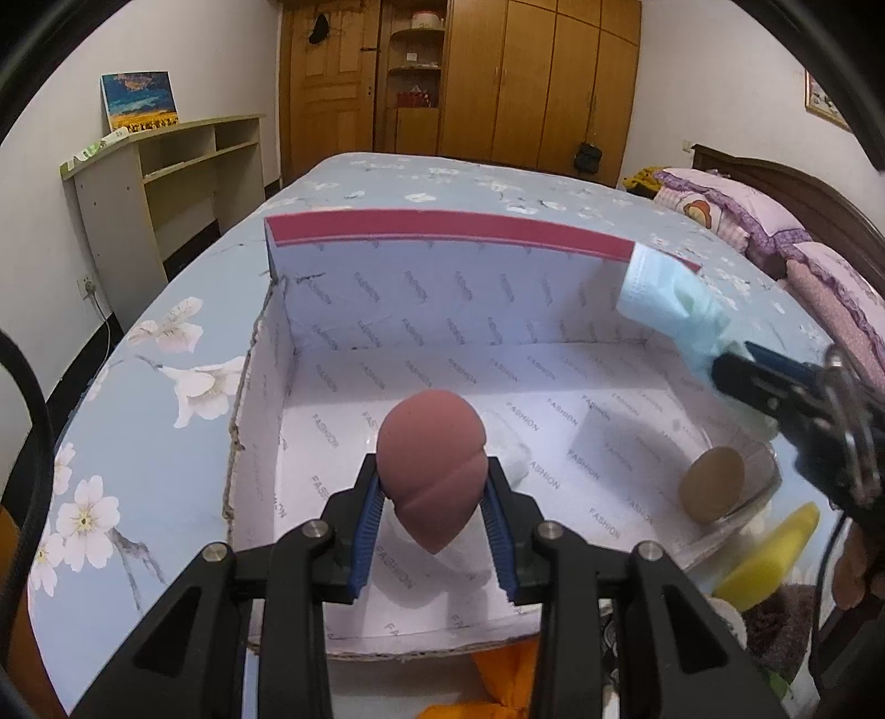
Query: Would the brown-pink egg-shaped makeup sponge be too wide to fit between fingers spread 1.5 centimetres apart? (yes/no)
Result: yes
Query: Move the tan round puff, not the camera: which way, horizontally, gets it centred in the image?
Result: left
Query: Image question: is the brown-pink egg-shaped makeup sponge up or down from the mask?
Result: down
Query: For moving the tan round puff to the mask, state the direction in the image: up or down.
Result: up
